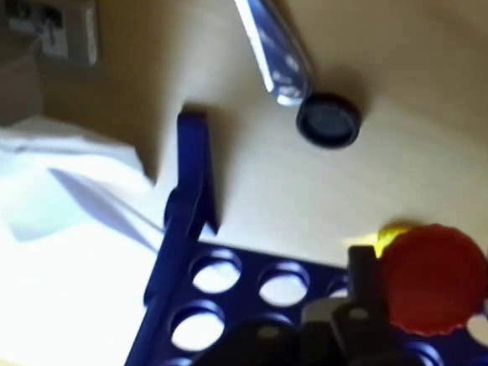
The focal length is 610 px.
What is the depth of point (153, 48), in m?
0.29
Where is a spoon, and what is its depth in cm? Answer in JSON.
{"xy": [269, 29], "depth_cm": 26.5}
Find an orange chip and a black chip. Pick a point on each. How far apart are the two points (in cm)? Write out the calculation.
Orange chip: at (435, 280), depth ≈ 16.9 cm
Black chip: at (329, 121), depth ≈ 29.7 cm
Offset in the image plane ≈ 6.8 cm
Depth offset = 29.7 - 16.9 = 12.8 cm
Total distance = √(offset in the image plane² + depth offset²) = √(6.8² + 12.8²) = 14.5 cm
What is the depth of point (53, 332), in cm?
58.0
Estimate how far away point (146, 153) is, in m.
0.35
